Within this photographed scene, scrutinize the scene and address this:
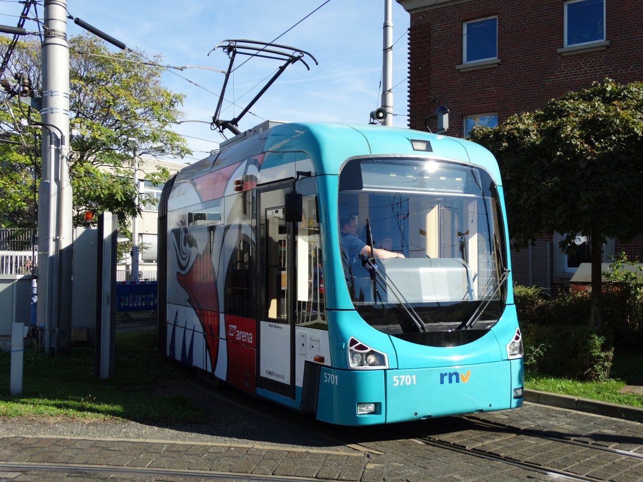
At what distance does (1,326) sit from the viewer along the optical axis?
12719 millimetres

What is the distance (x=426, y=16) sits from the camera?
19.6 metres

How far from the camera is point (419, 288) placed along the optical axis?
6.48m

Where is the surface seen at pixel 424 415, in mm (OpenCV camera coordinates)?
(955, 1614, 6262)

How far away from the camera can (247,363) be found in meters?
7.79

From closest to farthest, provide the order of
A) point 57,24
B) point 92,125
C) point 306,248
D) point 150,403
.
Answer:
point 306,248
point 150,403
point 57,24
point 92,125

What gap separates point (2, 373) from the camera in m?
10.2

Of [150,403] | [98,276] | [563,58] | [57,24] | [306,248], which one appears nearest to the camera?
[306,248]

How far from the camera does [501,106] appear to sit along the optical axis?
1816 centimetres

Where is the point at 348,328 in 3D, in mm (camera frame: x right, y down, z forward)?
(246, 793, 6160)

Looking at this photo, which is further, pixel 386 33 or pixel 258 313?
pixel 386 33

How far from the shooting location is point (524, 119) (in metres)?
11.0

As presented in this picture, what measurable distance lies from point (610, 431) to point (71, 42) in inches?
858

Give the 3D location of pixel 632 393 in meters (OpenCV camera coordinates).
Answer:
(3.76, 1.85, 8.18)

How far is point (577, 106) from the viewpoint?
10.3 metres

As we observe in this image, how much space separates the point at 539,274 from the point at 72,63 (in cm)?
1688

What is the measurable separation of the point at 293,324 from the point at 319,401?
851 mm

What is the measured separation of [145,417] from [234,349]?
1.30m

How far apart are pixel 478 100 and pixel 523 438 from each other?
13.4 meters

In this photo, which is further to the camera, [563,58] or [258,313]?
[563,58]

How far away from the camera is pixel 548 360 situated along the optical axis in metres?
9.41

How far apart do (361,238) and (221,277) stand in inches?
108
